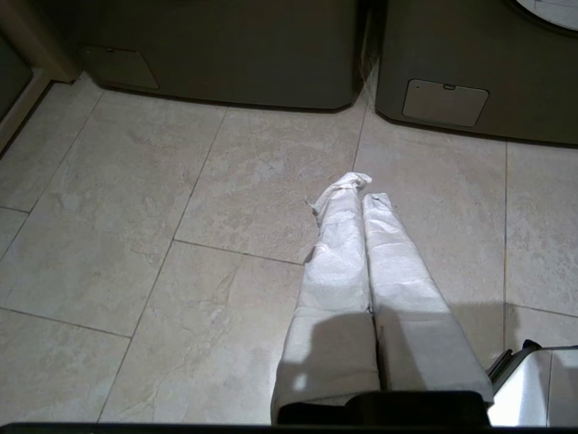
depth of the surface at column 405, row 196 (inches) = 33.9
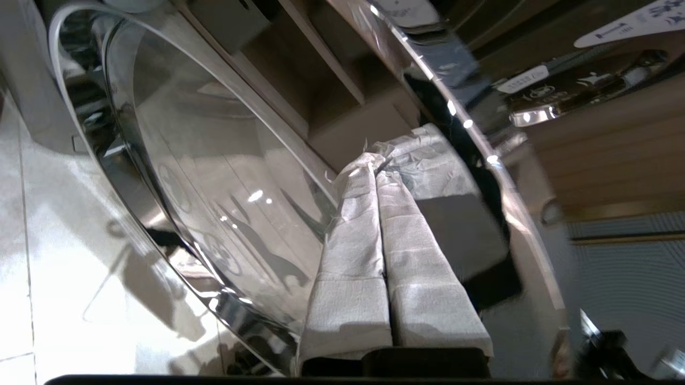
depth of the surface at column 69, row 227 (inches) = 30.2
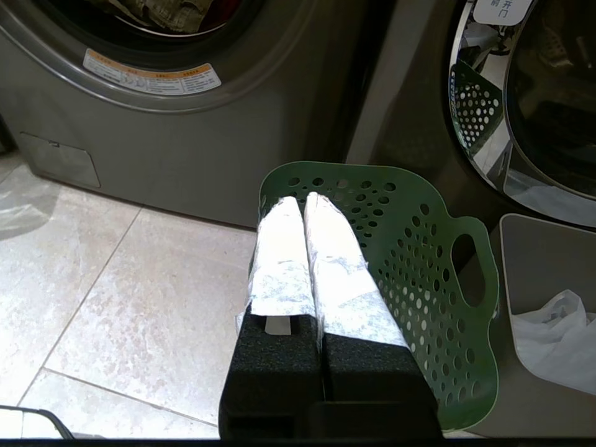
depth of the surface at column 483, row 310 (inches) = 20.5
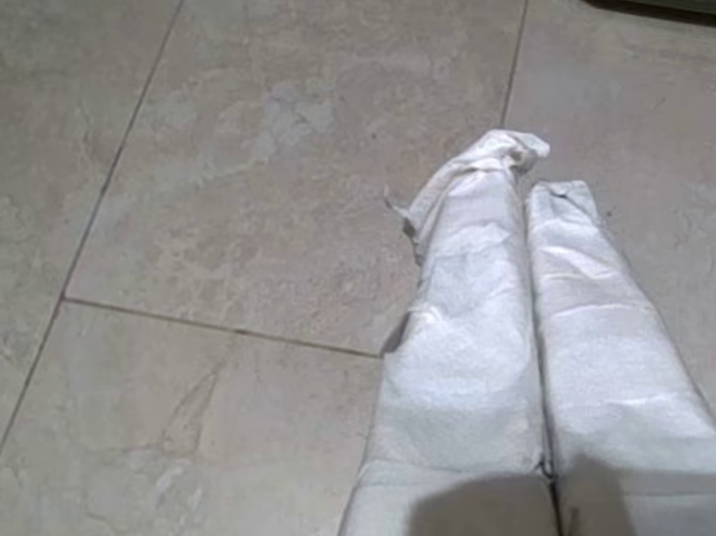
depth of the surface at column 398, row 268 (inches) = 33.5
